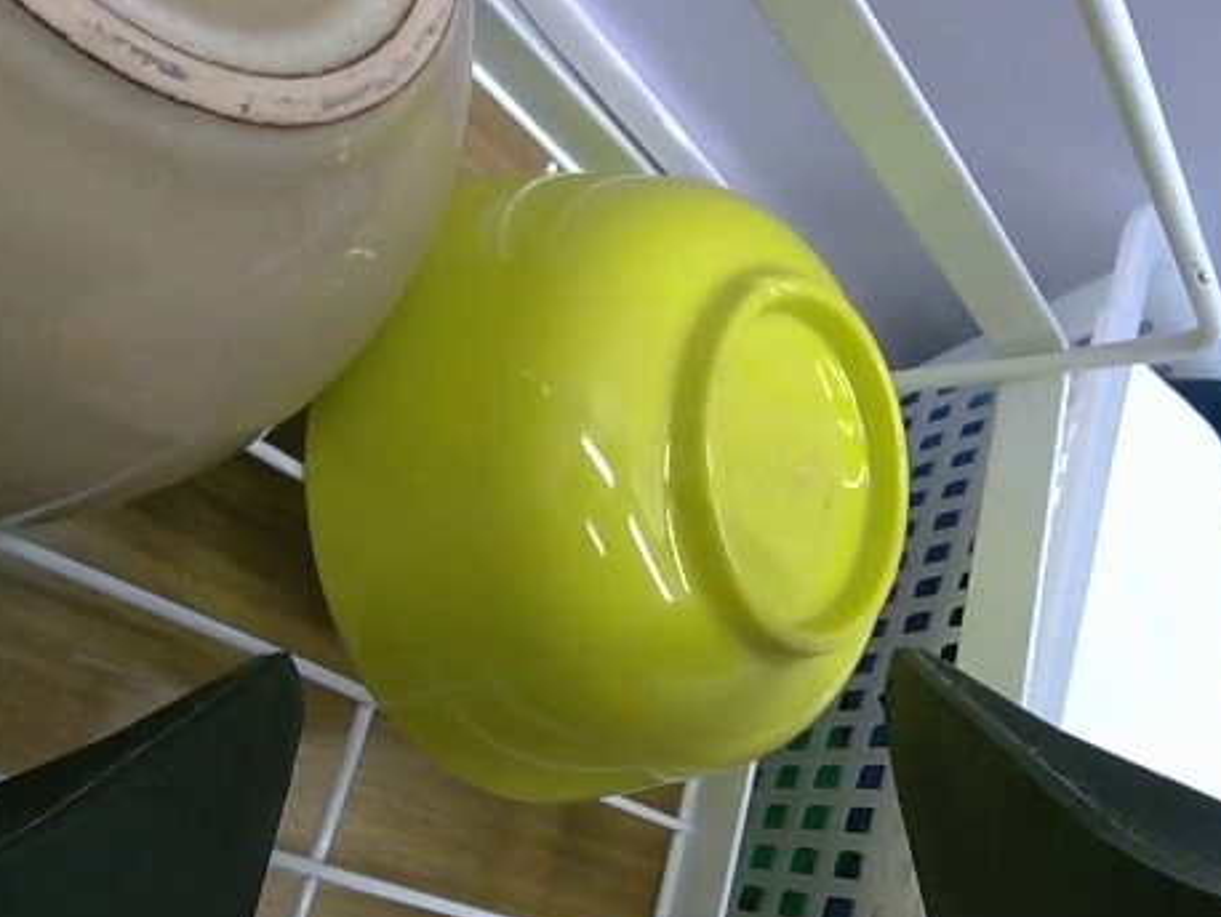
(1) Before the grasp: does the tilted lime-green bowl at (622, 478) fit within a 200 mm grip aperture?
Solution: yes
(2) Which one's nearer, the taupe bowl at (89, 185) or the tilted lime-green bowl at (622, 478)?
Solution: the taupe bowl
